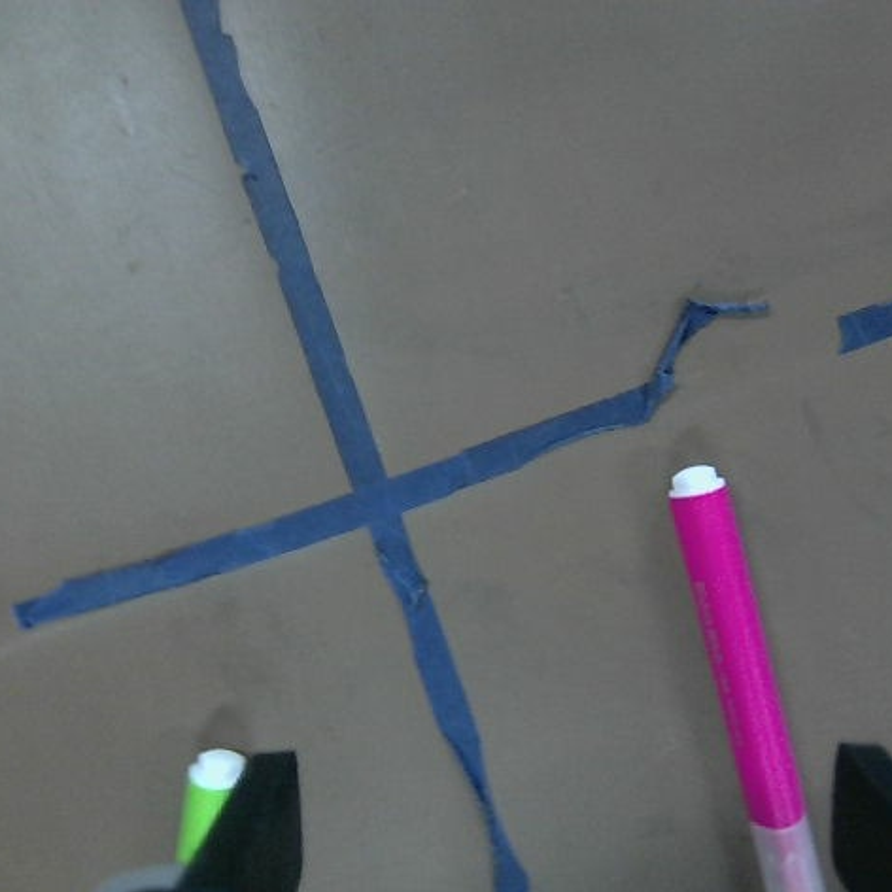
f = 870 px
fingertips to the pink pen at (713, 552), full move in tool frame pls 45 mm right / 26 mm up / 75 mm forward
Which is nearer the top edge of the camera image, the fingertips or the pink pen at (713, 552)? the pink pen at (713, 552)
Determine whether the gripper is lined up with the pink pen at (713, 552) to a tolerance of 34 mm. nope
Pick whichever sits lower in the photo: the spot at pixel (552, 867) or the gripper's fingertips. the spot at pixel (552, 867)
